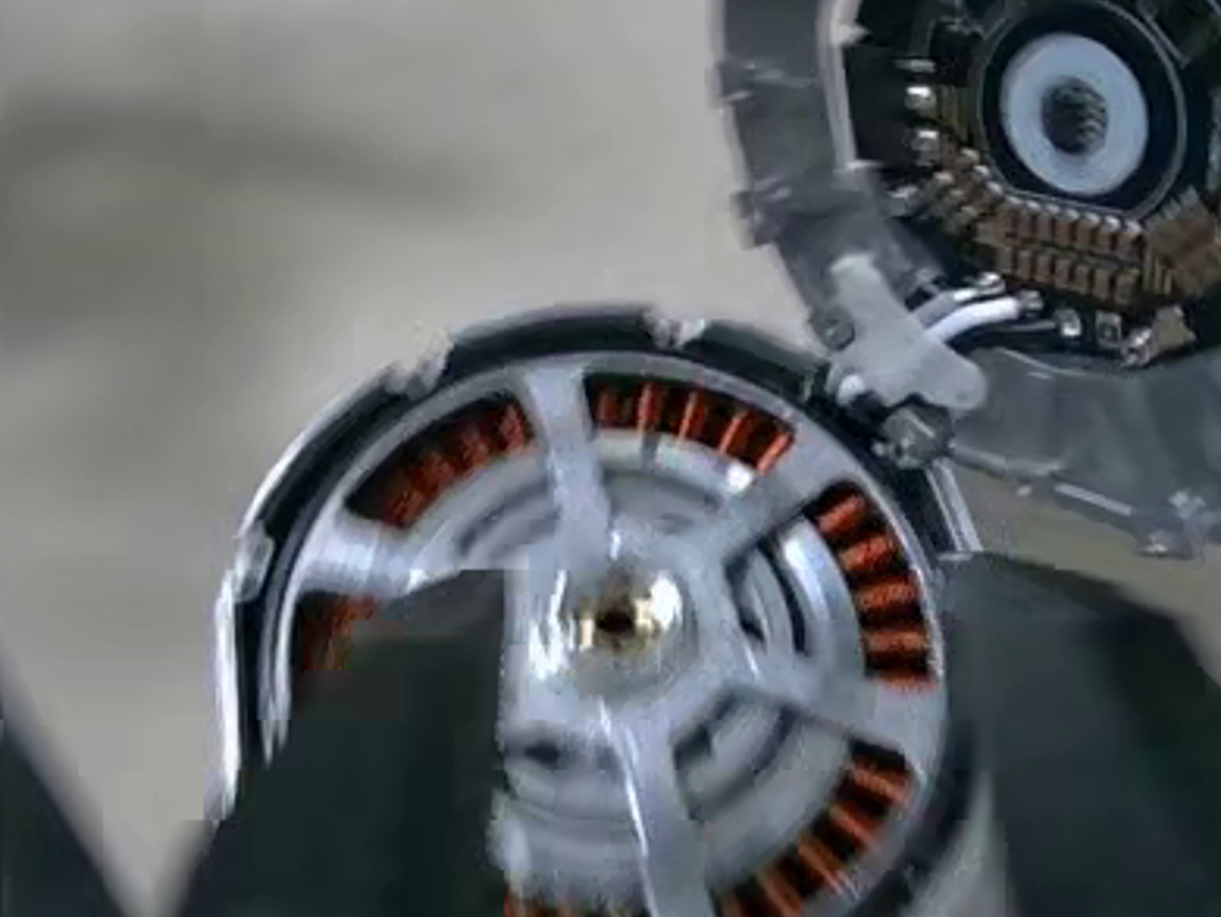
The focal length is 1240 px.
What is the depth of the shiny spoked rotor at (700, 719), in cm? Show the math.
Real span ≈ 9.0 cm
Opposite edges: (347, 404), (916, 913)
Apparent span = √((916 − 347)² + (913 − 404)²) = 763 px
Depth = focal length × real span / apparent span = 1240 × 9.0 / 763 = 14.6 cm
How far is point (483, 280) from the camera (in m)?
0.20
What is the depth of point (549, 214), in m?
0.21
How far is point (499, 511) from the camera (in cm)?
15.5
